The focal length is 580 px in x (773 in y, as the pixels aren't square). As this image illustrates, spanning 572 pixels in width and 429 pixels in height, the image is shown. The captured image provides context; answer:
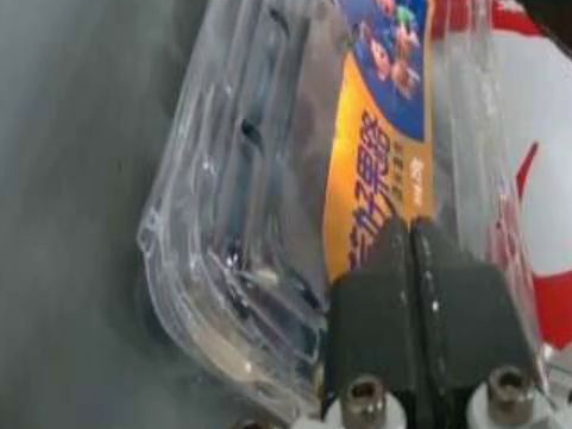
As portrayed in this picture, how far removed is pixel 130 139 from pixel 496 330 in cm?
8.9

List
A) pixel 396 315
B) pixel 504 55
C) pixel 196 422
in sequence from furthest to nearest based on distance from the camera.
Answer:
1. pixel 504 55
2. pixel 196 422
3. pixel 396 315

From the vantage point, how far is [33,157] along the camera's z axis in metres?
0.119

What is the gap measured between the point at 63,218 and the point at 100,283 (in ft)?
0.039

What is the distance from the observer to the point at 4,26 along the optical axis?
12.3 cm

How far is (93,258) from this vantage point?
122 millimetres

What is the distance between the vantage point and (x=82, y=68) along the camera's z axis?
136mm

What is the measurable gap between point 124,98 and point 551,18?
97 mm

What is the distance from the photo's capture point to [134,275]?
129 mm

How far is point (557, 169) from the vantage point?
0.268 metres

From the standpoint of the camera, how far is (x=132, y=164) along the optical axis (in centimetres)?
13.8

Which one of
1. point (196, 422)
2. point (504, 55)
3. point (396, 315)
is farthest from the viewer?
point (504, 55)

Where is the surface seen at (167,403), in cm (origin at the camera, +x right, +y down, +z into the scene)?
(-2.4, 3.0, 12.5)

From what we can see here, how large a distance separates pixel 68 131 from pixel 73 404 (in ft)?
0.141

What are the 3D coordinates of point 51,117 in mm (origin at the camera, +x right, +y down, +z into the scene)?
(-47, -15, 125)

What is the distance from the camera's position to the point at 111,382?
0.380 feet

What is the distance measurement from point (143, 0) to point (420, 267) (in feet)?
0.306

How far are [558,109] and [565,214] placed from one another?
0.138 ft

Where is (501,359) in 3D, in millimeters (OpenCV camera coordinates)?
(36, 18, 93)

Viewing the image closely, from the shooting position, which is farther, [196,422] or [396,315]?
[196,422]

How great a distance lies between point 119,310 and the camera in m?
0.123

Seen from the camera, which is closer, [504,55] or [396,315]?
[396,315]
